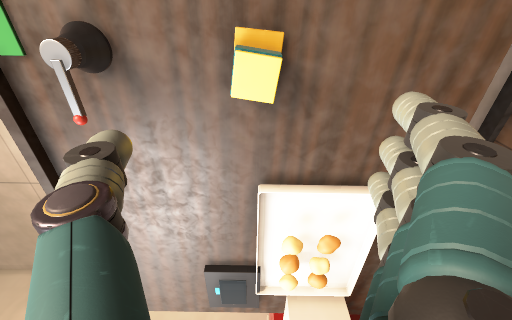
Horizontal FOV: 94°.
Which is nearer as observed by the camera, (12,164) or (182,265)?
(182,265)

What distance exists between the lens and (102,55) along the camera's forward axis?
1.451ft

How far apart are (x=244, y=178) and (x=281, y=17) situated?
36.8 cm

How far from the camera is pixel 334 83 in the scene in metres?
0.490

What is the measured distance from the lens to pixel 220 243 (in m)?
0.763

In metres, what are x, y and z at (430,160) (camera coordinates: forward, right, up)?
(0.113, 0.083, 0.000)

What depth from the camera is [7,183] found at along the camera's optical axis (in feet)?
5.652

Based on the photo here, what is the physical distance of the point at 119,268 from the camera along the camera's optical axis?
0.095 m

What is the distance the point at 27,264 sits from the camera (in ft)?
7.370

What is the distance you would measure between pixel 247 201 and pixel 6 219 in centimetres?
237.6

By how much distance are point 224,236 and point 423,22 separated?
70.4cm

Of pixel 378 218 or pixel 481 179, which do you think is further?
pixel 378 218

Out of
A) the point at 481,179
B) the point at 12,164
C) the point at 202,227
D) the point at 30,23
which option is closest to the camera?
the point at 481,179

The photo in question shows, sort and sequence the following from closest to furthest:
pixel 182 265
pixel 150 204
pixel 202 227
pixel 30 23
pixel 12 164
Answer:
pixel 30 23 < pixel 150 204 < pixel 202 227 < pixel 182 265 < pixel 12 164

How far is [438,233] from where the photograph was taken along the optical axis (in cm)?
6.7

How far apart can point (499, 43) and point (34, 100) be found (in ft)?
3.083

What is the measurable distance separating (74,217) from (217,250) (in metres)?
0.726

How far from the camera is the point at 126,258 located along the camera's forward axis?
10.2 cm

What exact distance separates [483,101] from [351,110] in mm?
1401

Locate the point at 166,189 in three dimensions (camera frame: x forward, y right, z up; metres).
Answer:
(0.645, -0.242, -0.080)

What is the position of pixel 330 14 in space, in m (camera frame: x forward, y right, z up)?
(0.425, 0.132, 0.259)

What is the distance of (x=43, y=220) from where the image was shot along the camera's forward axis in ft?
0.355

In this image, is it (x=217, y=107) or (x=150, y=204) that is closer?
(x=217, y=107)
